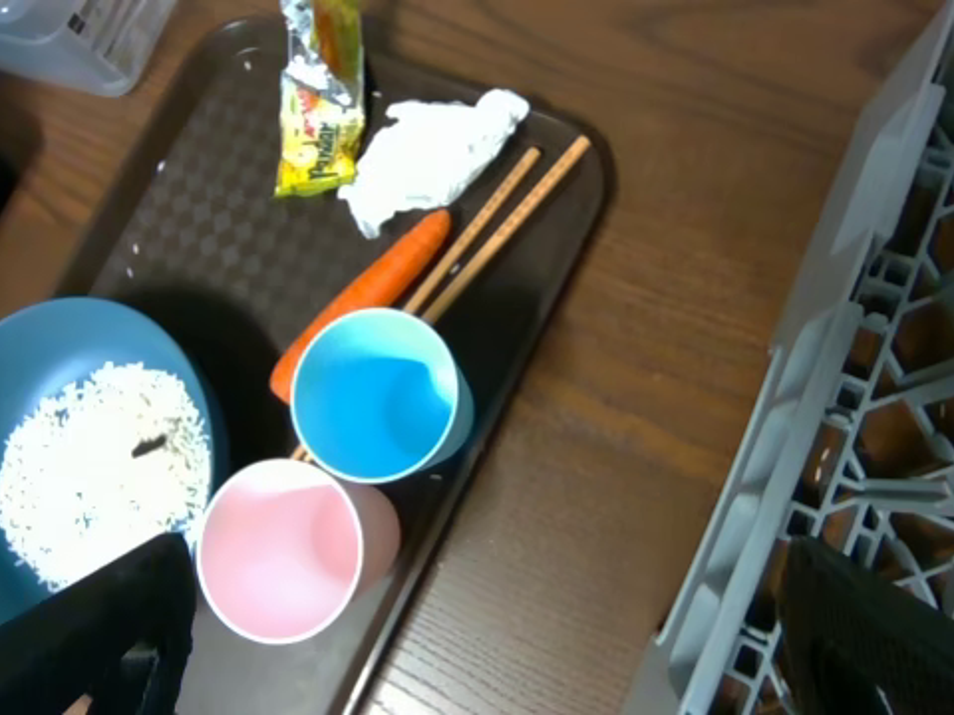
How far past the fingertips, in the pointing direction, is the carrot, in centimeters?
approximately 27.0 cm
How far left or right of the fingertips is the small light blue dish at pixel (52, 344), in centimeters?
left: 27.0 cm
Report fingertip-to-cup at pixel (299, 529) range. (in centimeters)
approximately 22.3 cm
